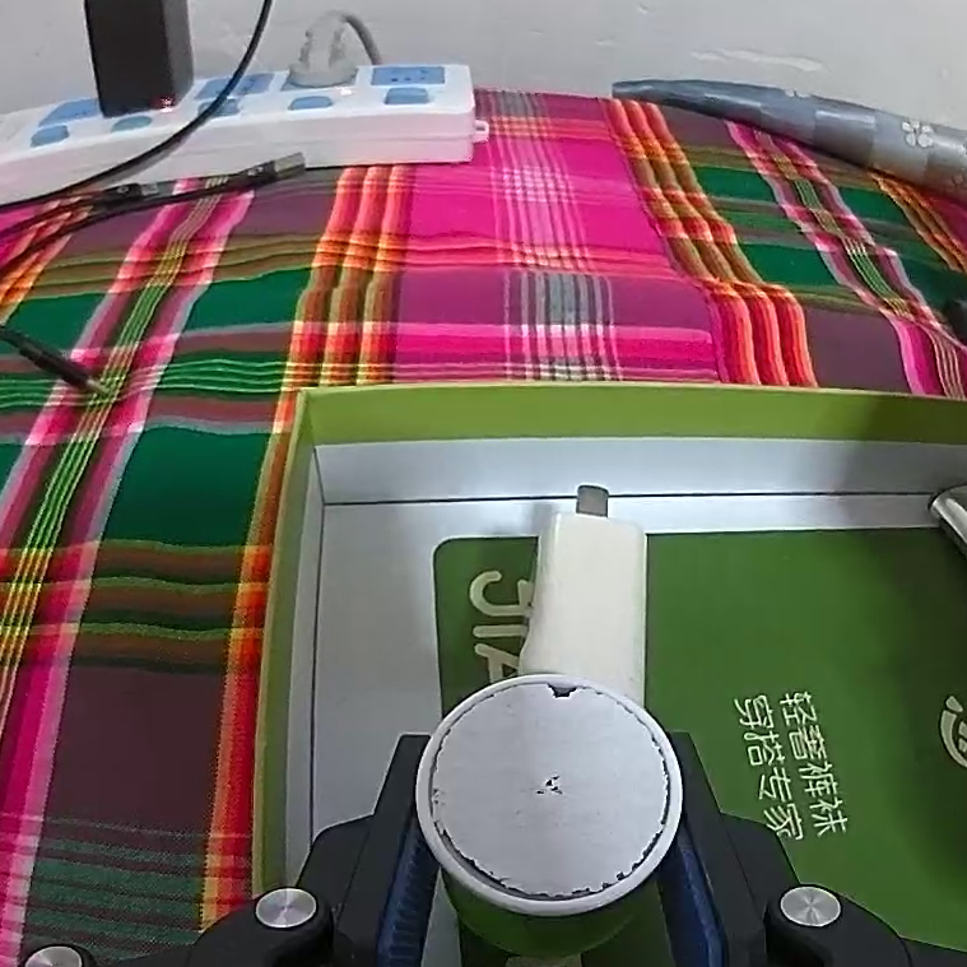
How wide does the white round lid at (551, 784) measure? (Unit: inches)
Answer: Close to 1.3 in.
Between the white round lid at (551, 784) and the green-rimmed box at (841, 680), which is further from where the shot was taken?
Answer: The green-rimmed box is the farther one.
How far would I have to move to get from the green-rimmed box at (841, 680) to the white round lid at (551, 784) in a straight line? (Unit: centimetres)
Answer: Somewhere around 9.0 cm.
